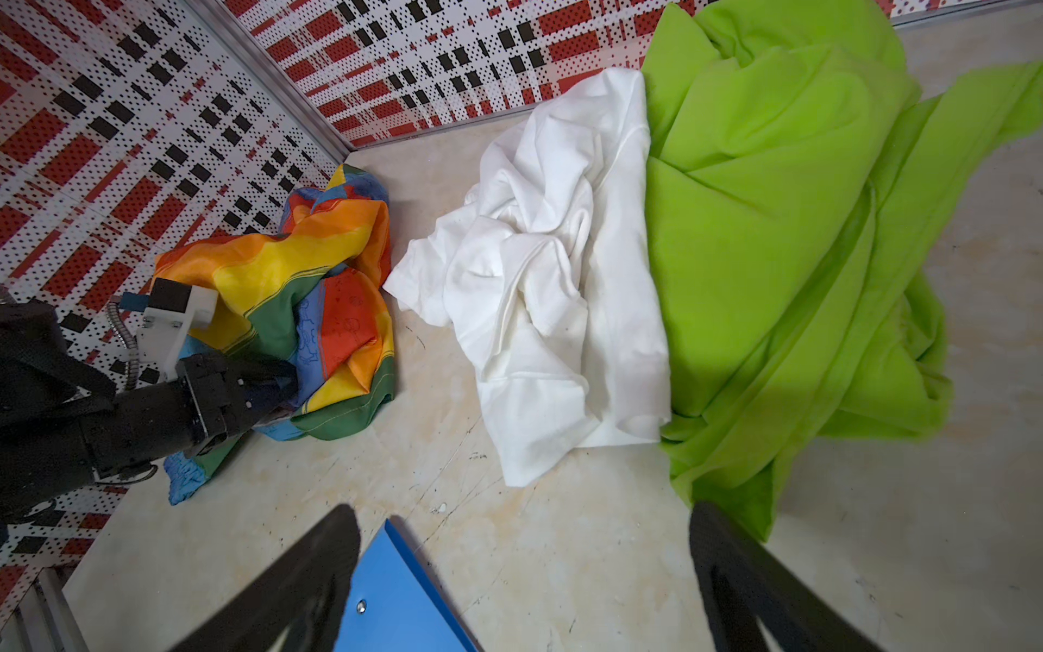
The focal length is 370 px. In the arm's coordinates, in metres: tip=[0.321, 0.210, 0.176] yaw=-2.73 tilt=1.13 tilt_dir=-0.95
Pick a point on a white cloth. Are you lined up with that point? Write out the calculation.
White cloth: at (527, 270)
Spot straight below the gripper: (634, 564)
Error right in the picture: about -0.022 m
Error up in the picture: about 0.140 m
Picture right, in the arm's axes = (cos(yaw), sin(yaw)) = (cos(-2.73), sin(-2.73)) = (-0.916, -0.400)
Picture up, in the arm's axes = (-sin(yaw), cos(yaw)) = (0.400, -0.916)
Move = error right * picture right + error up * picture up = -0.022 * (-0.916, -0.400) + 0.140 * (0.400, -0.916) = (0.076, -0.119) m
Goal = tip + move = (0.321, 0.210) + (0.076, -0.119) = (0.397, 0.091) m
Length of the move = sqrt(0.076^2 + (-0.119)^2) = 0.141 m
Lined up (within 0.02 m)? 0.141 >= 0.02, so no
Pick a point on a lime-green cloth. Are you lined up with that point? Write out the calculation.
Lime-green cloth: at (809, 175)
Spot straight below the gripper: (634, 564)
Error right in the picture: about 0.122 m
Error up in the picture: about 0.130 m
Picture right, in the arm's axes = (cos(yaw), sin(yaw)) = (cos(-2.73), sin(-2.73)) = (-0.916, -0.400)
Picture up, in the arm's axes = (-sin(yaw), cos(yaw)) = (0.400, -0.916)
Move = error right * picture right + error up * picture up = 0.122 * (-0.916, -0.400) + 0.130 * (0.400, -0.916) = (-0.060, -0.168) m
Goal = tip + move = (0.321, 0.210) + (-0.060, -0.168) = (0.261, 0.042) m
Length of the move = sqrt((-0.060)^2 + (-0.168)^2) = 0.178 m
Lined up (within 0.02 m)? 0.178 >= 0.02, so no
